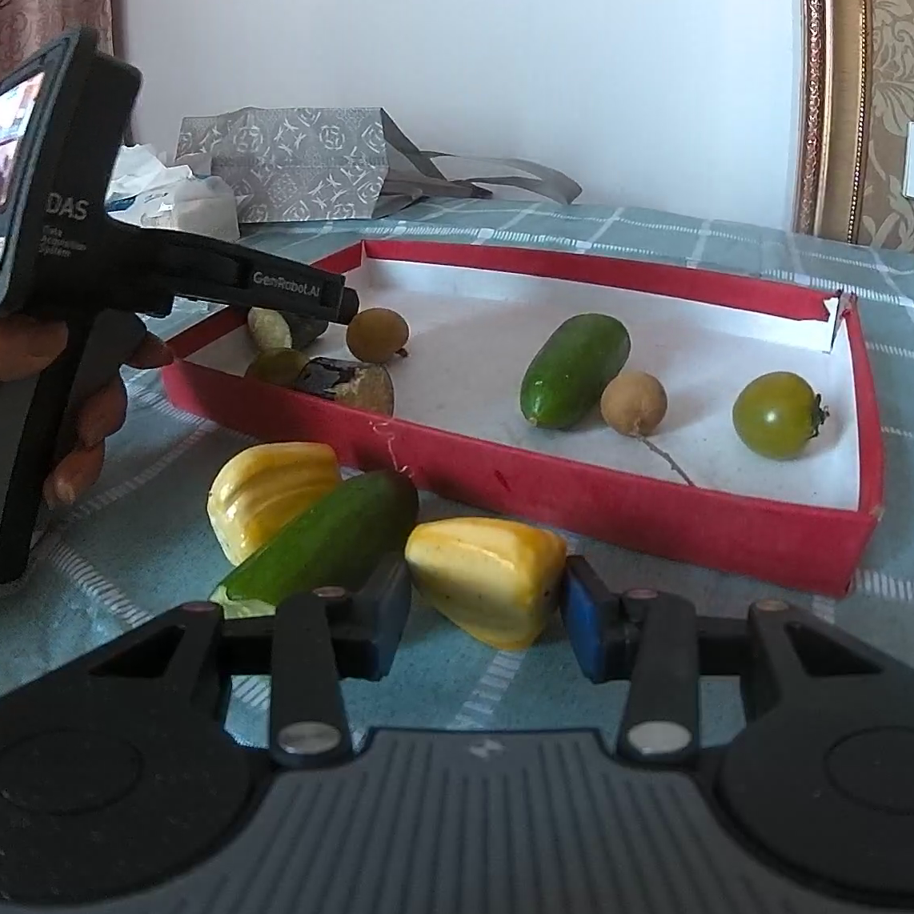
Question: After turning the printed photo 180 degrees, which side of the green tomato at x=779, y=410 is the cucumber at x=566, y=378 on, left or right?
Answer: right

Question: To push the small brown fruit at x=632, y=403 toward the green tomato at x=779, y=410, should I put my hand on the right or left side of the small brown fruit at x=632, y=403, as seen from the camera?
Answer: left

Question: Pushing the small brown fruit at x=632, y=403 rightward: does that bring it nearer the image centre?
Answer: no

